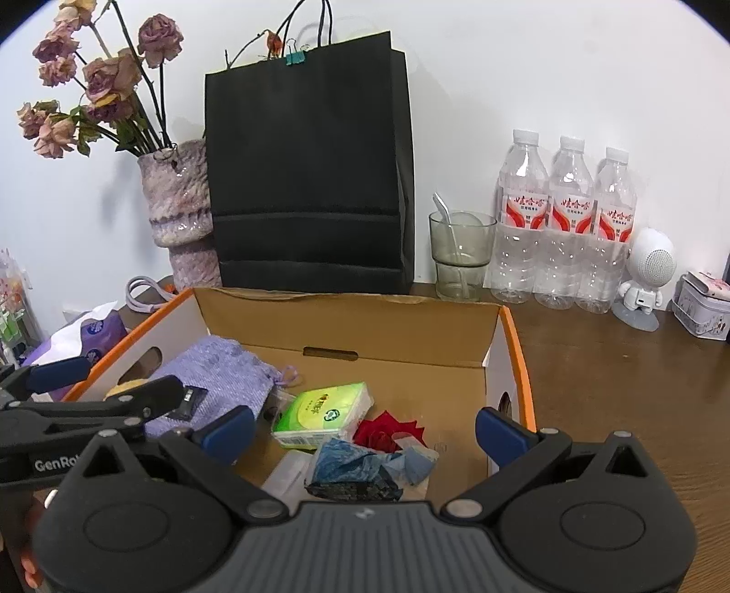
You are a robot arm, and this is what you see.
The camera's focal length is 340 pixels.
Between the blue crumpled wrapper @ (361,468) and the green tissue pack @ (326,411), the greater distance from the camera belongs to the green tissue pack.
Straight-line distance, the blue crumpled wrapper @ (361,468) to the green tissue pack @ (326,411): 2.9 inches.
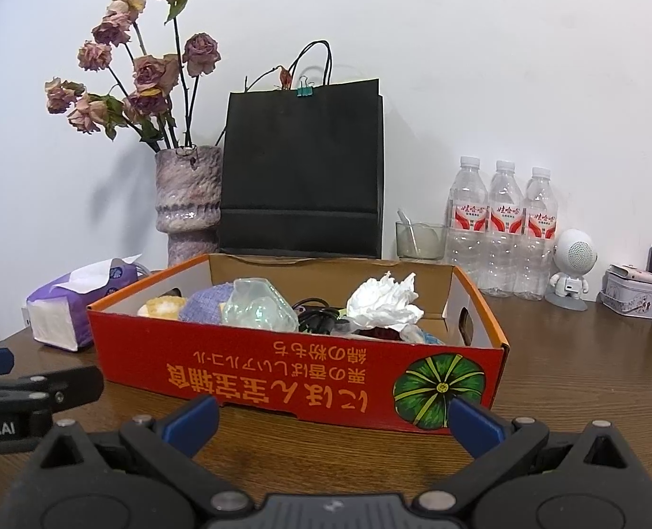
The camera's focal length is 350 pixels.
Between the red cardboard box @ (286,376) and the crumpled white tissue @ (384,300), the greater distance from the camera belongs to the crumpled white tissue.
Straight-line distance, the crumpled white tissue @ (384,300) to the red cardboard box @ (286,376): 3.7 inches.
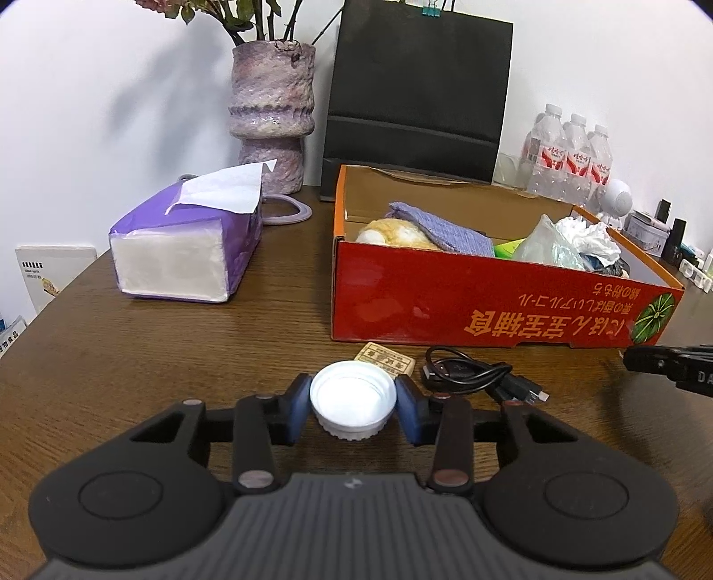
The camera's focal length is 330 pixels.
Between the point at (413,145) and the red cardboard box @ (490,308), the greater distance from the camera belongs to the point at (413,145).
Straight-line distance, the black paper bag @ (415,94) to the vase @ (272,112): 8.0 inches.
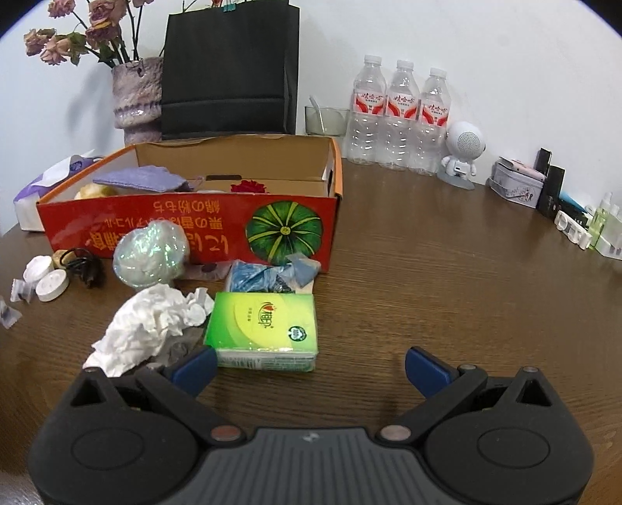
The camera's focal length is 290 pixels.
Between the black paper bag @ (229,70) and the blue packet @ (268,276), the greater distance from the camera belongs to the black paper bag.
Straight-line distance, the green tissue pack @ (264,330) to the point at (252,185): 7.8 inches.
